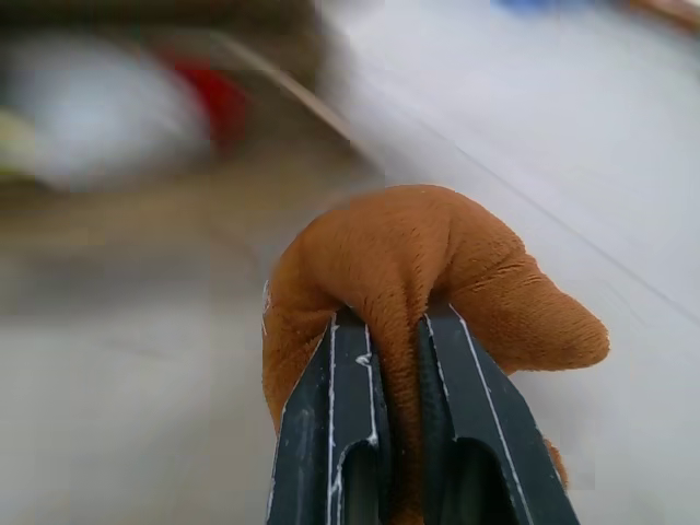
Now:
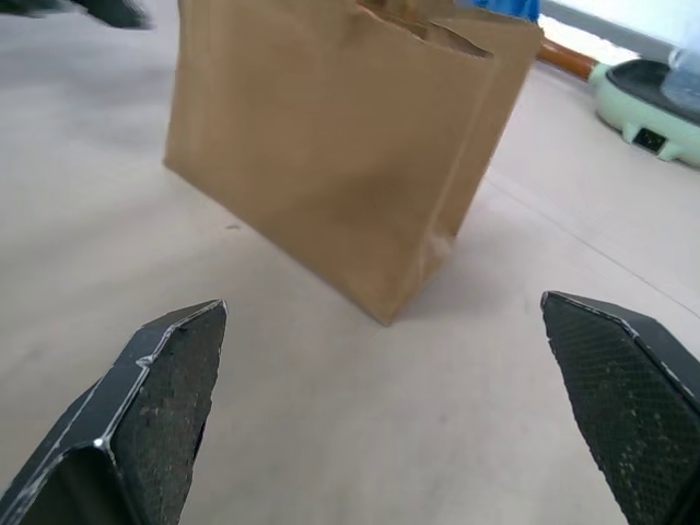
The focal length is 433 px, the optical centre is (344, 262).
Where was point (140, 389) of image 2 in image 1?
on the gripper
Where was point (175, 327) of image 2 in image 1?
on the gripper
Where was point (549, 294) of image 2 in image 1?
on the gripper
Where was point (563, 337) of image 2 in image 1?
on the gripper
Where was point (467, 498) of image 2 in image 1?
out of view
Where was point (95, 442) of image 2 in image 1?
on the gripper
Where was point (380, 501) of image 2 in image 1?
out of view
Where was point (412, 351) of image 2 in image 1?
out of view
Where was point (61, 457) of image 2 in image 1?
on the gripper
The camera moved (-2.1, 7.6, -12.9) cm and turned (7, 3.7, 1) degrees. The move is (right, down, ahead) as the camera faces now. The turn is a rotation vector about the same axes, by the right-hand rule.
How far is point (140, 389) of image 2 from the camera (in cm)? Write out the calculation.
Match in image 1: it moves with the camera, so can't triangulate
Estimated depth ~ 6.3 cm
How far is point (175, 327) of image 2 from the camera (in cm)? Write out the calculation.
Match in image 1: it moves with the camera, so can't triangulate
Estimated depth ~ 7.6 cm
